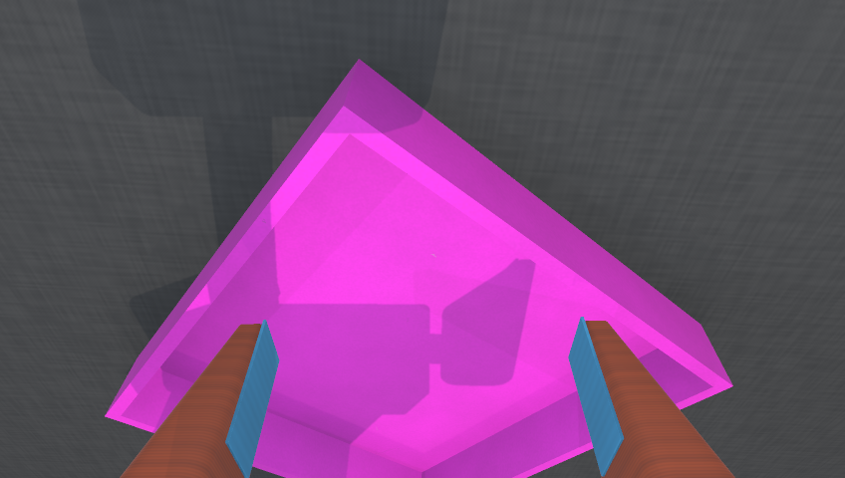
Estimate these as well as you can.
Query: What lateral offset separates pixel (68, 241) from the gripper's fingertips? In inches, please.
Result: Left: 3.9 inches
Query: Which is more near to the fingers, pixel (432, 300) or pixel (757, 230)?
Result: Pixel (432, 300)
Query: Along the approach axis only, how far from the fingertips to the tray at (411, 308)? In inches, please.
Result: About 1.2 inches
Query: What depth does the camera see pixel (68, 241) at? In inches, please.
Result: About 5.4 inches
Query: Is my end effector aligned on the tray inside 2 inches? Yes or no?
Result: Yes
